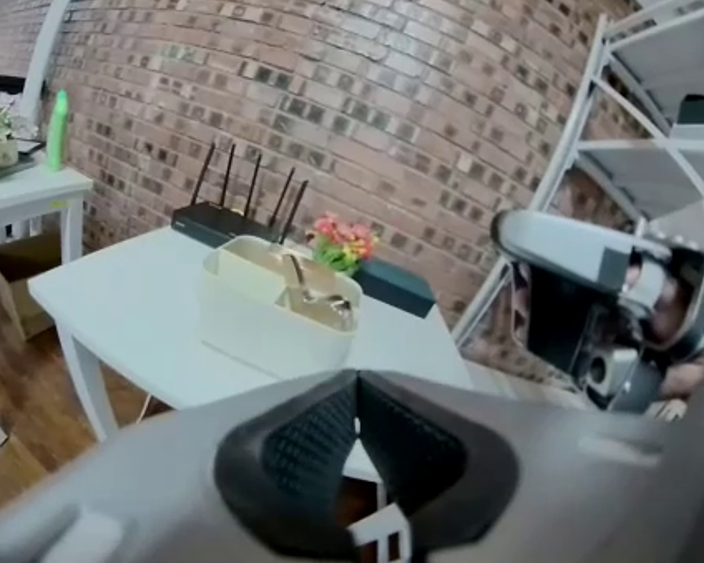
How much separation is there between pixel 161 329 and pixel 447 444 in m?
0.376

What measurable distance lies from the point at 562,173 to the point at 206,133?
110.5cm

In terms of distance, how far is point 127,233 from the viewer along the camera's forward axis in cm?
78.5

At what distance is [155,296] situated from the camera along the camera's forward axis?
0.337m

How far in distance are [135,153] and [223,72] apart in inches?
17.77

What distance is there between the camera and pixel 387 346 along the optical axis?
52.5cm

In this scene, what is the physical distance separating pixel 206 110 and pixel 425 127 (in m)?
0.681

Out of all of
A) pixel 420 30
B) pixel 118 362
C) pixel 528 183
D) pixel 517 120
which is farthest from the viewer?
pixel 528 183

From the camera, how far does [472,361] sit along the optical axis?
0.928 metres

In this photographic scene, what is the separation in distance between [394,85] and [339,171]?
29.8cm

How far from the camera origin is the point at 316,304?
32.8 cm

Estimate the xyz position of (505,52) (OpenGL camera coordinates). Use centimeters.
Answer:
(47.3, 66.2, -49.7)

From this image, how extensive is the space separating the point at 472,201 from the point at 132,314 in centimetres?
84.5

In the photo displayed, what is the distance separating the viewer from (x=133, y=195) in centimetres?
72.2

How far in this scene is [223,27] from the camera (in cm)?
48.7

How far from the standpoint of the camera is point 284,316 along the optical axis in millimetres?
278

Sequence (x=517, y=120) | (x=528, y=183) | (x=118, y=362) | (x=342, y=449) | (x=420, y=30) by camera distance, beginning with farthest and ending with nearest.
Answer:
(x=528, y=183) → (x=517, y=120) → (x=420, y=30) → (x=118, y=362) → (x=342, y=449)

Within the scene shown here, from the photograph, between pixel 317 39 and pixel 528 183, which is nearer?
pixel 317 39

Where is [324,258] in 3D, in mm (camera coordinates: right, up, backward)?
(-58, 49, -531)

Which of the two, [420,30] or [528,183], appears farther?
[528,183]

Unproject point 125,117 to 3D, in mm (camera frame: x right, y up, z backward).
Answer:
(-837, 581, -597)

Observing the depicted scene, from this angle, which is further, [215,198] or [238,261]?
[215,198]

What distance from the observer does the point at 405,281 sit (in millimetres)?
704
